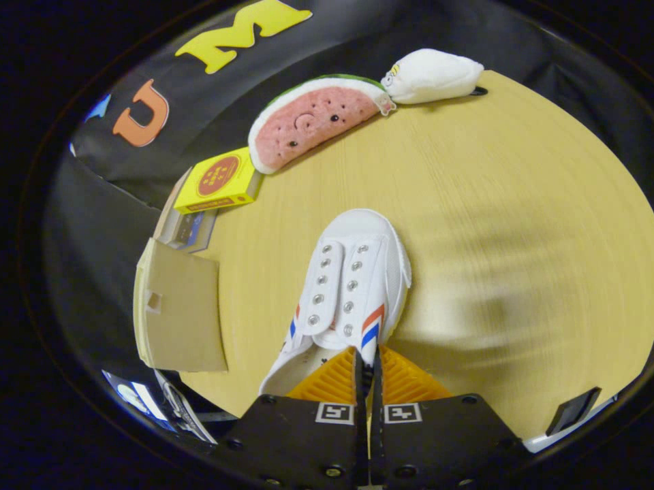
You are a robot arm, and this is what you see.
Query: Could you estimate how far the white canvas shoe at (348, 286) is from the camera? Answer in cm.
Result: 15.9 centimeters
Query: Could you estimate how far the spot at (521, 156) is from the camera? Answer in cm.
Result: 16.5 centimeters
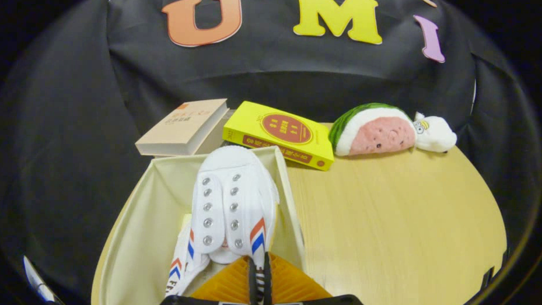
Query: Could you estimate how far the open storage box at (143, 237) is from the camera? Answer in cm.
Result: 17.2 centimeters
Query: Could you estimate how far the white shoe at (230, 202) is from the camera? Answer in cm.
Result: 15.3 centimeters
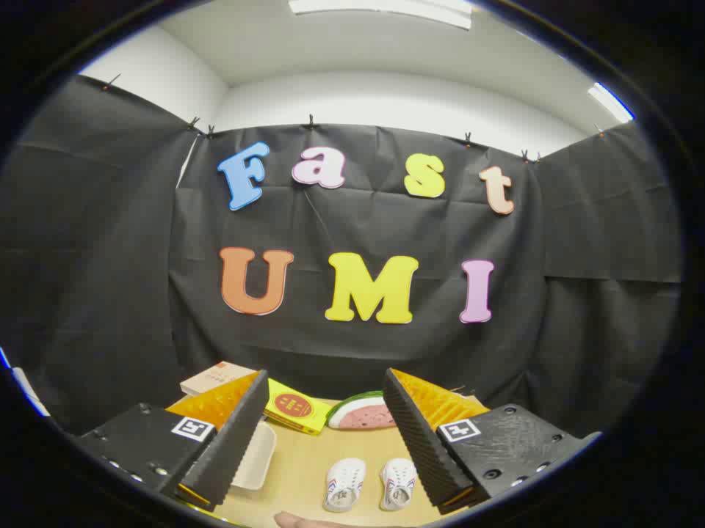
Query: Could you estimate how far the tan box at (213, 377) is from the camera? Answer in cm.
Result: 59.5 centimeters
Query: Could you estimate how far the spot at (239, 221) is from the camera? Answer in cm.
Result: 92.2 centimeters
